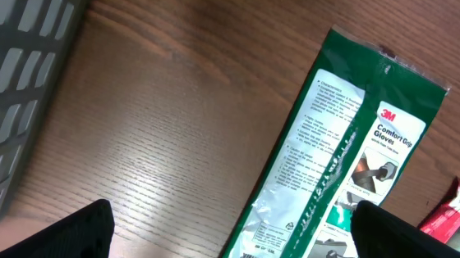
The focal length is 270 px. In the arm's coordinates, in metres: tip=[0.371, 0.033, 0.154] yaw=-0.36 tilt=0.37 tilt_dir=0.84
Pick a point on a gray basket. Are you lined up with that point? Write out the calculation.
Gray basket: pixel (25, 6)
Spot straight below the gripper: (205, 138)
Error right in the image ~ -0.097 m
Error up in the image ~ 0.087 m
Image right, in the arm's axes = (cos(yaw), sin(yaw)) = (cos(-0.36), sin(-0.36)) = (0.936, -0.352)
Image up, in the arm's axes = (-sin(yaw), cos(yaw)) = (0.352, 0.936)
Move = error right * image right + error up * image up = -0.097 * (0.936, -0.352) + 0.087 * (0.352, 0.936) = (-0.060, 0.116) m
Target = tip + move = (0.371, 0.033) + (-0.060, 0.116) = (0.311, 0.149) m
Length of the move = sqrt((-0.060)**2 + 0.116**2) = 0.131 m
Lined up (within 0.02 m)? 0.131 >= 0.02, so no
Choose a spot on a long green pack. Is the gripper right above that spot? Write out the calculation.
Long green pack: pixel (368, 103)
Spot straight below the gripper: (205, 138)
Error right in the image ~ 0.153 m
Error up in the image ~ 0.034 m
Image right, in the arm's axes = (cos(yaw), sin(yaw)) = (cos(-0.36), sin(-0.36)) = (0.936, -0.352)
Image up, in the arm's axes = (-sin(yaw), cos(yaw)) = (0.352, 0.936)
Move = error right * image right + error up * image up = 0.153 * (0.936, -0.352) + 0.034 * (0.352, 0.936) = (0.155, -0.022) m
Target = tip + move = (0.371, 0.033) + (0.155, -0.022) = (0.526, 0.011) m
Length of the move = sqrt(0.155**2 + (-0.022)**2) = 0.157 m
Lined up (within 0.02 m)? 0.157 >= 0.02, so no
